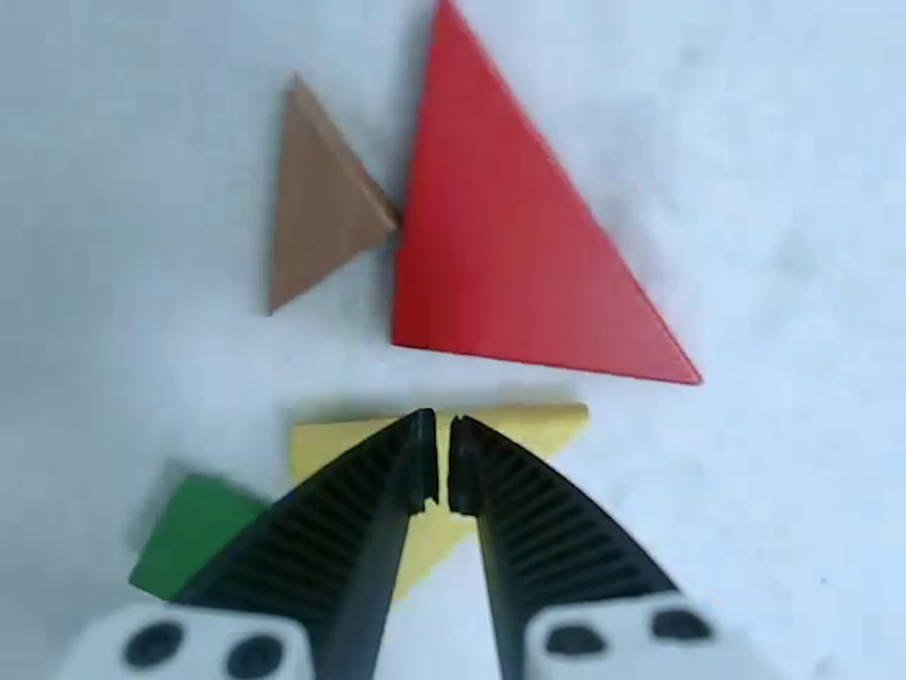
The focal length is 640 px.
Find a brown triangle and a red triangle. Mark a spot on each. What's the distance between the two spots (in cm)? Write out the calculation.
Brown triangle: at (319, 199), depth ~ 12.1 cm
Red triangle: at (504, 250), depth ~ 12.3 cm
Offset in the image plane ~ 3.6 cm
Depth offset = 12.3 - 12.1 = 0.2 cm
Straight-line distance = sqrt(offset in the image plane**2 + depth offset**2) = sqrt(3.6**2 + 0.2**2) = 3.6 cm
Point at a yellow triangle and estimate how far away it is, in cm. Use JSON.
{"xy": [524, 421], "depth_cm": 13.8}
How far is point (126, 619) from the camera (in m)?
0.075
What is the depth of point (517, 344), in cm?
13.1
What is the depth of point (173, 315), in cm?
14.0
